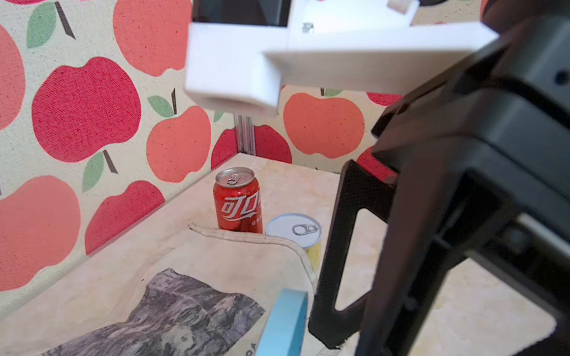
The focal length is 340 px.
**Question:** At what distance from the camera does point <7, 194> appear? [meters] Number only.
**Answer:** 0.425

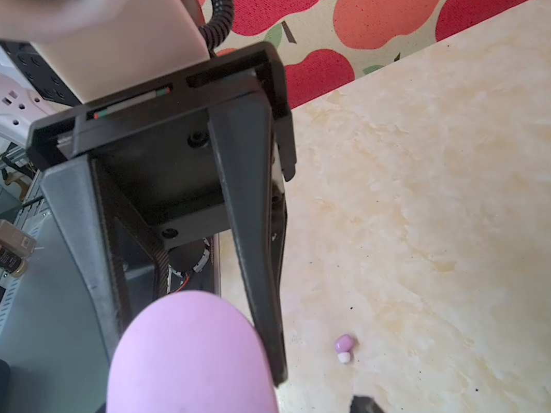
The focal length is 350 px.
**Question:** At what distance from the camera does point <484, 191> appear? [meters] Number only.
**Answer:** 0.438

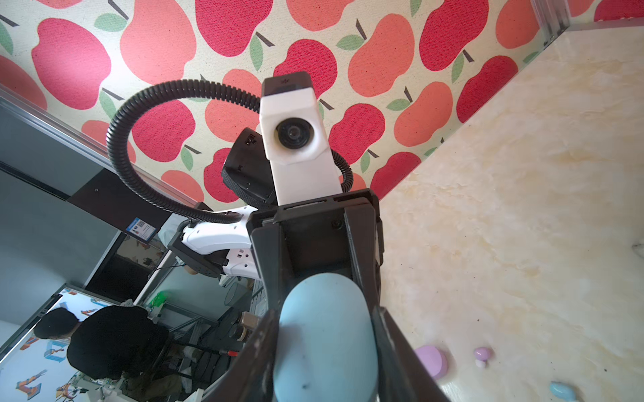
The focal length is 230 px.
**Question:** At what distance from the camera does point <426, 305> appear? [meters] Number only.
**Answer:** 0.434

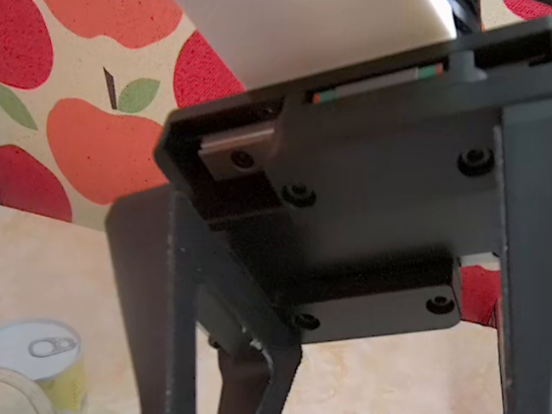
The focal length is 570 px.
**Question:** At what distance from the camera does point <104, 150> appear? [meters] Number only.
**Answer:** 0.829

